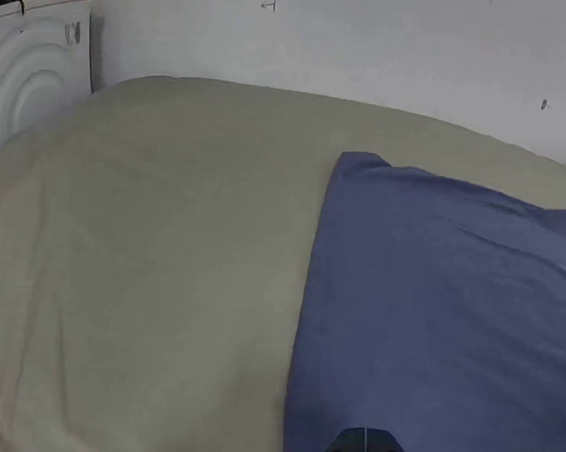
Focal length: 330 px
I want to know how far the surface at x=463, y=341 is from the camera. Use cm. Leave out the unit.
24.6
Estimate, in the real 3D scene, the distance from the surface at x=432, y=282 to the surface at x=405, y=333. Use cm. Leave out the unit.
7.5
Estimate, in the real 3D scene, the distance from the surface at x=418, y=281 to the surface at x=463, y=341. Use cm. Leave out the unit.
7.7
